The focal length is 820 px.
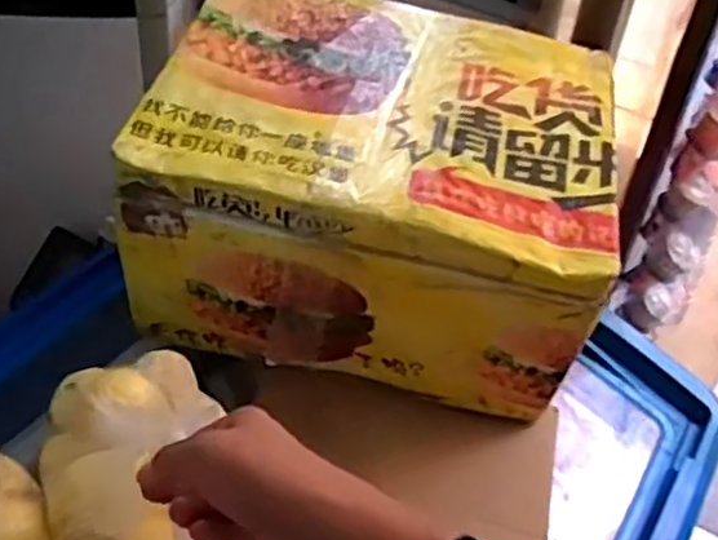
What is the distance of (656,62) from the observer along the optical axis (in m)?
1.097

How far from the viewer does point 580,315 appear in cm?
69.0

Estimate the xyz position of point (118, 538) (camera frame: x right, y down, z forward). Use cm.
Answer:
(-15.7, 17.5, 53.5)

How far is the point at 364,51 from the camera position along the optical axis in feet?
2.622

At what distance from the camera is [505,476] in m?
0.866

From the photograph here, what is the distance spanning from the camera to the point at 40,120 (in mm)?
1158

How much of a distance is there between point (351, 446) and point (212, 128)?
43.4 cm

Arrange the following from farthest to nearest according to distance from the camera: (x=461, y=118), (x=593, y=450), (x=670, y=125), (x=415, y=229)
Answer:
(x=670, y=125)
(x=593, y=450)
(x=461, y=118)
(x=415, y=229)

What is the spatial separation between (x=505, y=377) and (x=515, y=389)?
0.018m

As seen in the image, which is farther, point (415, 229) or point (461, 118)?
point (461, 118)

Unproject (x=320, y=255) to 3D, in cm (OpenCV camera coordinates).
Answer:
(-3.2, -1.3, 69.6)

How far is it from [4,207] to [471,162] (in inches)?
32.85

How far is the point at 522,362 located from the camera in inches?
29.46

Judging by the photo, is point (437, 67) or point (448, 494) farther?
point (448, 494)

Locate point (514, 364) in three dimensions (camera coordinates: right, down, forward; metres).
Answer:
(0.143, 0.087, 0.754)

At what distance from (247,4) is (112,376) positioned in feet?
1.368

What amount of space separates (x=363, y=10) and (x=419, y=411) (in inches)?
16.98

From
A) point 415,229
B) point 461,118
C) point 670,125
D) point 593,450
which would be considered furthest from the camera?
point 670,125

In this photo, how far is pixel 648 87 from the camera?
1111 mm

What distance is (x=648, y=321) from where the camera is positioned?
4.195 feet

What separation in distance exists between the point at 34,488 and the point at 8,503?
2.6 cm

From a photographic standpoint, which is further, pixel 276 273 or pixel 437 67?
pixel 437 67

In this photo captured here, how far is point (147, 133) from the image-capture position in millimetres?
691
